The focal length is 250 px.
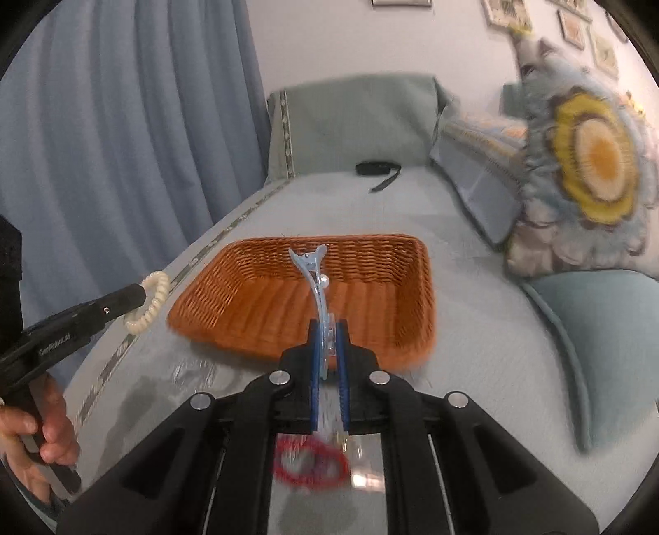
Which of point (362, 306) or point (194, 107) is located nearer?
point (362, 306)

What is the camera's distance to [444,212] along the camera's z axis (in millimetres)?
546

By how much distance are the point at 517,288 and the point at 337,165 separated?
91.4cm

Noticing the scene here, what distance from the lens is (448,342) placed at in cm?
25.2

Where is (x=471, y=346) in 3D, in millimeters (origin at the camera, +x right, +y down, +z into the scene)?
(160, 88, 241)

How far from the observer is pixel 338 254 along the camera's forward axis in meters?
0.344

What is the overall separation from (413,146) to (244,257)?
888 millimetres

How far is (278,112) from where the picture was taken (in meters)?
1.019

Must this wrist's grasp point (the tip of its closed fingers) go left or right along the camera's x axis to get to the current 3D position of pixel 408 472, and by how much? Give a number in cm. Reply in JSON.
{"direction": "right", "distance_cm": 1.6}

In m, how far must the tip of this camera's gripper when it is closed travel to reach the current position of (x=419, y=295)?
0.130

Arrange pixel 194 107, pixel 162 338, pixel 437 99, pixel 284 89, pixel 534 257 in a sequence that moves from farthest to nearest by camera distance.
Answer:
pixel 284 89 → pixel 437 99 → pixel 194 107 → pixel 162 338 → pixel 534 257

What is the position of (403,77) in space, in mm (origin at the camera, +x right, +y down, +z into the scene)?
(324, -826, 840)

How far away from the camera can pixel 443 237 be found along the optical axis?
446 mm

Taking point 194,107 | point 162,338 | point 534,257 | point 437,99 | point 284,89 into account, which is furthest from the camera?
point 284,89

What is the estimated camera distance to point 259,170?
1.146 metres

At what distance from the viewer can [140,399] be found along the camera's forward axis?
222 mm

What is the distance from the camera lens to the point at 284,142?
1.059 metres

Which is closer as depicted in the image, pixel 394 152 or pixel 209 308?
pixel 209 308

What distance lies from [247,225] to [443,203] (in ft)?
1.690

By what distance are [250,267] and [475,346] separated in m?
0.337

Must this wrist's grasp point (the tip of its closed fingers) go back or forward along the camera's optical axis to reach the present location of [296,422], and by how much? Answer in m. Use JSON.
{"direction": "back", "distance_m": 0.067}

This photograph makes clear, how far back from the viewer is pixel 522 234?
10.96 inches

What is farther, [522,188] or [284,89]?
[284,89]

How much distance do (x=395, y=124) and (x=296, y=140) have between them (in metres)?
0.446

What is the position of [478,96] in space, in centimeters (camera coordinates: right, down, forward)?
(74.6, -85.3, 88.0)

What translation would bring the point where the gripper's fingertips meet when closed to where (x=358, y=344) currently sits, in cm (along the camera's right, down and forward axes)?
(3.0, 4.3, 12.5)

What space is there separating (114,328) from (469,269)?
0.663 meters
